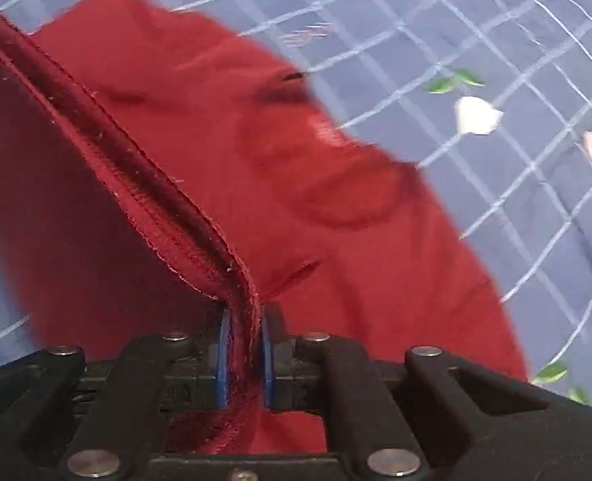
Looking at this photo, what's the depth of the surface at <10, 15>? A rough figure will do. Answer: That's 18 inches.
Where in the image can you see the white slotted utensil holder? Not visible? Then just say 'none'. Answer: none
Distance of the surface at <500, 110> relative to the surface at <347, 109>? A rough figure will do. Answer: Around 6 inches.
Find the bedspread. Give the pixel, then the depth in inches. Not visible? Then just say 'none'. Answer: <477, 9>, 21 inches
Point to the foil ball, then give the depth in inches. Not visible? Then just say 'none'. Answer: none
